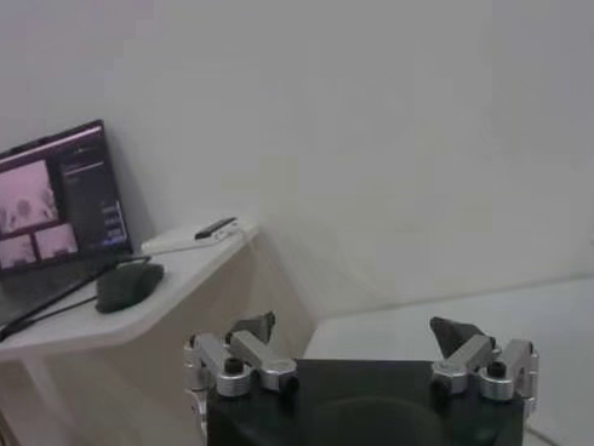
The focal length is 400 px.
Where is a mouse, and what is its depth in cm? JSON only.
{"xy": [127, 284], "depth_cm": 46.7}
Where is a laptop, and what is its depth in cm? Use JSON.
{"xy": [44, 190], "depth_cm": 76.1}
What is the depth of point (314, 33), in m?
0.602
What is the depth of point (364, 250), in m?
0.687
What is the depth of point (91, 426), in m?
0.988
